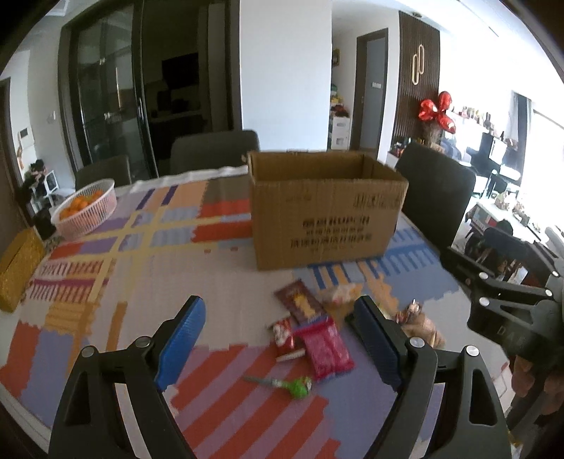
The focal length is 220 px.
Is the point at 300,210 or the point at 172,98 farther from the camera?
the point at 172,98

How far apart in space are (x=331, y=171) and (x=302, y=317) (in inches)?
10.84

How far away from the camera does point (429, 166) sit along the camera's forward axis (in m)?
0.665

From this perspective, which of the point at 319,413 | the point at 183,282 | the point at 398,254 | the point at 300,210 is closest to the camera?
the point at 319,413

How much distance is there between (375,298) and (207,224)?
0.358m

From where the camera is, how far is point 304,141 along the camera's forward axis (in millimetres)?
1414

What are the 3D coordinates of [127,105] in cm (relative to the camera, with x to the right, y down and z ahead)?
(-113.4, -100.4, 108.7)

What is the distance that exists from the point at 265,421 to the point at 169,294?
23.2 cm

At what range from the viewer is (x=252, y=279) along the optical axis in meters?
0.333

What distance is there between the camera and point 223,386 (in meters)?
0.203

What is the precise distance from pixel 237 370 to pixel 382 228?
29.2cm

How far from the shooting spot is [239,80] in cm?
107.7

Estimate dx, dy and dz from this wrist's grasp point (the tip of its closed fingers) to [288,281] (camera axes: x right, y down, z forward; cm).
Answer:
(1.5, 2.9, 19.9)

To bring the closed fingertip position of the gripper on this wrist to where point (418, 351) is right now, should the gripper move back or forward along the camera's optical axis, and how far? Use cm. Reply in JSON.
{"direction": "back", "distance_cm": 6.8}

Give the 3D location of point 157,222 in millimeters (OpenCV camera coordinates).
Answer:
(-293, -43, 460)

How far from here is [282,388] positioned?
0.204 m

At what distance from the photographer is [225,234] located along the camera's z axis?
42.2cm

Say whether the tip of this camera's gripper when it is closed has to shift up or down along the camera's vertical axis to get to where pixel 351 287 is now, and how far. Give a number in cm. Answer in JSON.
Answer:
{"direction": "down", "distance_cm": 2.5}

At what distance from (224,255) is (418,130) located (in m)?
2.858

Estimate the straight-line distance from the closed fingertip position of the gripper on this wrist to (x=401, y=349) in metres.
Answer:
0.080

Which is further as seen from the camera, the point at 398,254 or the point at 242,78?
the point at 242,78

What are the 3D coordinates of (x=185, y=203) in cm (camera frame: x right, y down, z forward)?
(-24.6, -9.7, 52.9)

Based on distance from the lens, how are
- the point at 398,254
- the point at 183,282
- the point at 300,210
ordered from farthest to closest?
1. the point at 398,254
2. the point at 183,282
3. the point at 300,210

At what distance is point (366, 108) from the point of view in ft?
9.448

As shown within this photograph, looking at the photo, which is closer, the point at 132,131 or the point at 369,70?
the point at 132,131

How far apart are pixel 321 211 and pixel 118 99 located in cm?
179.8

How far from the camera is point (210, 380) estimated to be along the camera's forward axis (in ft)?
0.683
